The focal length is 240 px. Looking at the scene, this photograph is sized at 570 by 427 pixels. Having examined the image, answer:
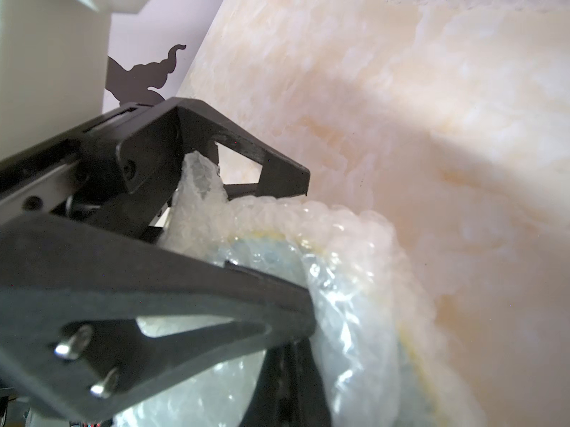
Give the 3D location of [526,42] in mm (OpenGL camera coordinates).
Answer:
(112, 73, -105)

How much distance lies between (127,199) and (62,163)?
0.02m

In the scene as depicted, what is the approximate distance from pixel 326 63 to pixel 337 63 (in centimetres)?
1.2

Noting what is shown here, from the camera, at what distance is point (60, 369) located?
6.4cm

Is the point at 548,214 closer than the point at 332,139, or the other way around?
the point at 548,214

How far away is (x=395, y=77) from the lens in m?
0.15

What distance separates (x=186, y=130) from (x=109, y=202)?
0.180ft

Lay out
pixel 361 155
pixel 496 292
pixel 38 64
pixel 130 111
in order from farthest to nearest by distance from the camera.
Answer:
pixel 361 155
pixel 130 111
pixel 496 292
pixel 38 64

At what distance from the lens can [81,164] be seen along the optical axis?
0.298 ft

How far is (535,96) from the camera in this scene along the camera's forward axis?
9.9 centimetres

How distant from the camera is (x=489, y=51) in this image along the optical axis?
0.377 ft

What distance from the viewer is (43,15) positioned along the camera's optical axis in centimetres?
6.7

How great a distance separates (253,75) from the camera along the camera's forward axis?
27.4 cm

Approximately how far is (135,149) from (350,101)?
0.14 metres

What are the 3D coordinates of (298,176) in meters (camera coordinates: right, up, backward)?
(0.008, 0.021, -0.141)

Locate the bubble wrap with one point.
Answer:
(356, 259)

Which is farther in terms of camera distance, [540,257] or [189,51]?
[189,51]

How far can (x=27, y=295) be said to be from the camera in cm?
4.9
